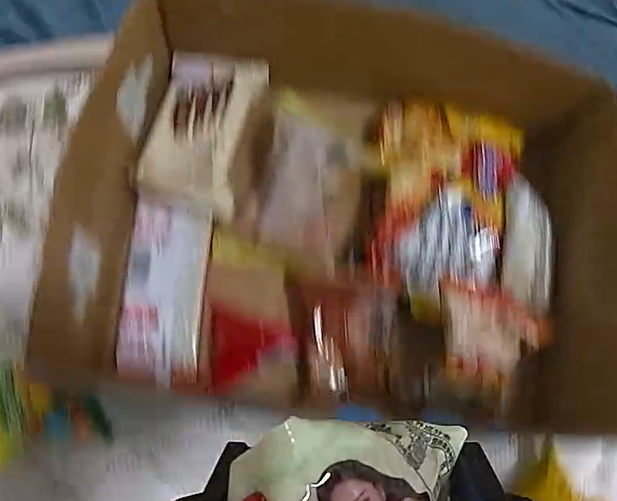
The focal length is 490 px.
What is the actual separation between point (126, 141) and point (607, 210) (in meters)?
0.324

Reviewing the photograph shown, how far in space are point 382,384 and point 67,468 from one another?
21.1 cm

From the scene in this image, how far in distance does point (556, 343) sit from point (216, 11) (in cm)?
32.7

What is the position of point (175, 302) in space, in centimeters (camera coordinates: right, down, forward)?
(-8.7, 3.2, 30.9)

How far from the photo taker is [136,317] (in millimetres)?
303

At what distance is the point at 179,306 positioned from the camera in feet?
1.013

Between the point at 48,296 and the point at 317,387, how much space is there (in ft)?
0.558

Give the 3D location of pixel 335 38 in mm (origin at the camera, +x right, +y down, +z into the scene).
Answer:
(16, -144, 307)

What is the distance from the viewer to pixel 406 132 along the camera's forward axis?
33.7cm

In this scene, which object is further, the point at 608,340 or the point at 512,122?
the point at 512,122

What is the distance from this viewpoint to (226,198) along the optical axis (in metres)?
0.313

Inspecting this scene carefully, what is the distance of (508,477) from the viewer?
30.0 centimetres

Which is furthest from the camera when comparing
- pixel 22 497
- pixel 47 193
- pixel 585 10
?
pixel 585 10

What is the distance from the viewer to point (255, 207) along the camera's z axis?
31.1 cm

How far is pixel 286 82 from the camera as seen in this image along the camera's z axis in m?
0.356

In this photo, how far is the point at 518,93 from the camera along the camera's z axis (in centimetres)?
31.9

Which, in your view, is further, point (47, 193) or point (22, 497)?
point (47, 193)

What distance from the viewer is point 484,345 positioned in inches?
11.05

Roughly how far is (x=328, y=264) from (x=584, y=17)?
1096mm

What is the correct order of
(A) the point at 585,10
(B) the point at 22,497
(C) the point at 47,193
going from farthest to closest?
(A) the point at 585,10 > (C) the point at 47,193 > (B) the point at 22,497

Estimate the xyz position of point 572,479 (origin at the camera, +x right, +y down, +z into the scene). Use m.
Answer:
(0.202, 0.170, 0.301)

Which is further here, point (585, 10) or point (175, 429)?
point (585, 10)

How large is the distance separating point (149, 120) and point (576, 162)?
12.32 inches
